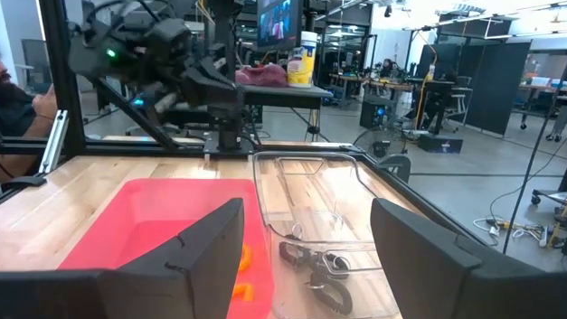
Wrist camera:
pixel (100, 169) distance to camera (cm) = 62.1
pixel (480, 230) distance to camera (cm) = 209.5
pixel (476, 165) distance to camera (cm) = 354.3
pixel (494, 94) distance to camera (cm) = 459.0
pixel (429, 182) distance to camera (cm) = 292.4
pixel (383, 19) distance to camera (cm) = 498.4
